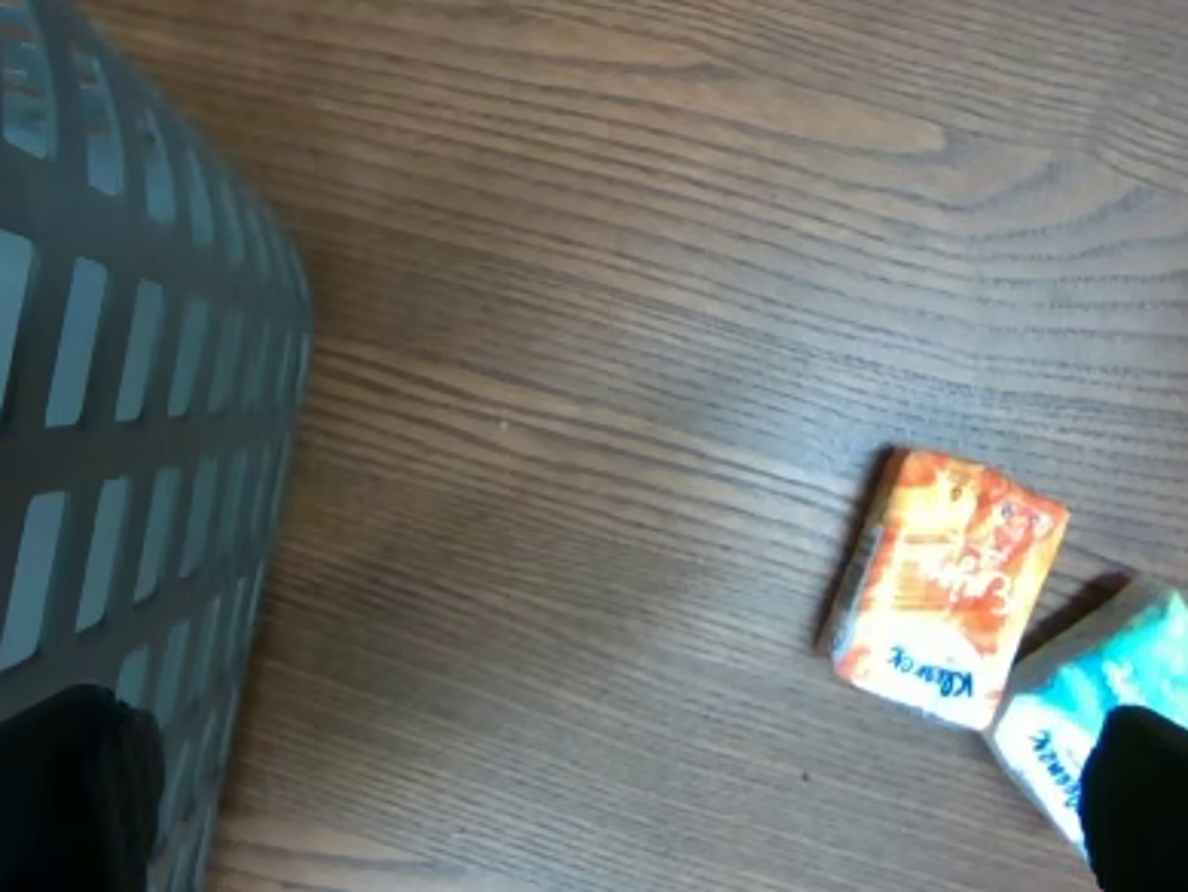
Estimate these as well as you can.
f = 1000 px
<question>Can you estimate how long the orange pack near <963, 533> is?</question>
<answer>approximately 7.7cm</answer>
<question>Ignore everything else; how wide is the orange pack near <963, 533>?</question>
<answer>approximately 5.5cm</answer>
<question>Report the depth value at the orange pack near <963, 533>.</question>
<answer>approximately 30.5cm</answer>
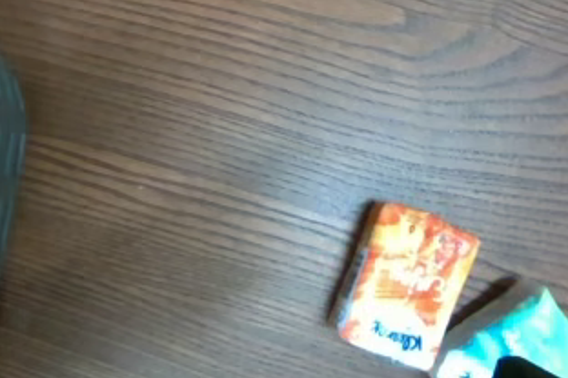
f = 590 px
<question>Report the depth value at the orange pack near <405, 280>.</question>
<answer>approximately 30.4cm</answer>
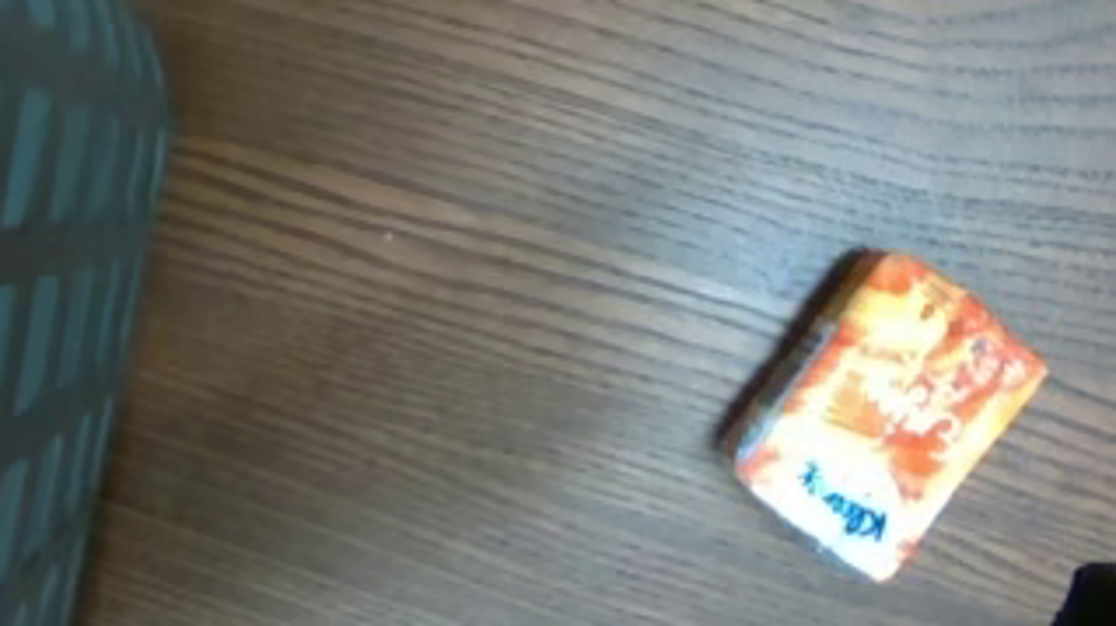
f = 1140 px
<question>Report the depth value at the orange pack near <904, 379>.</question>
<answer>approximately 30.3cm</answer>
